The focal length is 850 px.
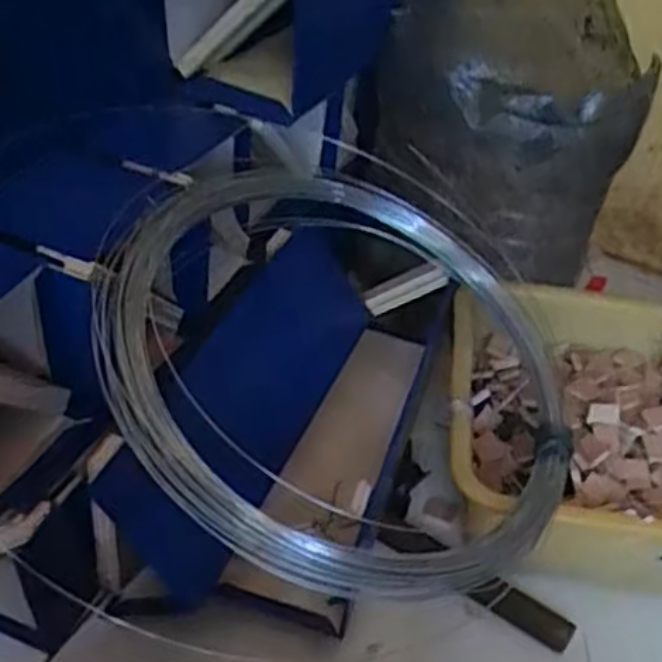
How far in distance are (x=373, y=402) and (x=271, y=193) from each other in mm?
227

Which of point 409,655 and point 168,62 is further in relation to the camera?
point 168,62

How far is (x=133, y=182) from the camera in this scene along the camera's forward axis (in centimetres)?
63.0

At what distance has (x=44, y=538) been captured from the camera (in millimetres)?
565

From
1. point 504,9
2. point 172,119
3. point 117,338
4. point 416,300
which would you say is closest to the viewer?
point 117,338

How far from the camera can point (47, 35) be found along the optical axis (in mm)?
641

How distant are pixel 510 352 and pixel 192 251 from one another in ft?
1.038

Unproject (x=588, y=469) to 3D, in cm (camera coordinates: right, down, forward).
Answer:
(19.5, 10.6, 64.1)

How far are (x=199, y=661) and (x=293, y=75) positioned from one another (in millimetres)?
565

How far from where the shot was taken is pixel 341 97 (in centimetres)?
82.6

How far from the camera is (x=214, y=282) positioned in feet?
2.583

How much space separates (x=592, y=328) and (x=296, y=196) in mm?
308

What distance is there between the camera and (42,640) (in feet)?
1.956

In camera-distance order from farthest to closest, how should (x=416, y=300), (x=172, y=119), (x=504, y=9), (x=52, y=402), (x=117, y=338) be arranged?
(x=504, y=9) > (x=416, y=300) > (x=172, y=119) > (x=52, y=402) > (x=117, y=338)

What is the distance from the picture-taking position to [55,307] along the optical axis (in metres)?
0.577

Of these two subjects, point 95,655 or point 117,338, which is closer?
point 117,338

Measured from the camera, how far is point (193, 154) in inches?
26.90

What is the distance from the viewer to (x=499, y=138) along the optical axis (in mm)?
733

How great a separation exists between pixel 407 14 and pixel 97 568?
60.1 centimetres

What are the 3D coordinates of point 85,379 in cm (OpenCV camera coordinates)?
(-18.2, 3.6, 63.0)

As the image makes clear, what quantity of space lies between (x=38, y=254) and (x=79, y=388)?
0.406 ft

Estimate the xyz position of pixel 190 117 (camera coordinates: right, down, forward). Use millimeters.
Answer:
(-111, -169, 687)

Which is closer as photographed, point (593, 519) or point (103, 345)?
point (103, 345)
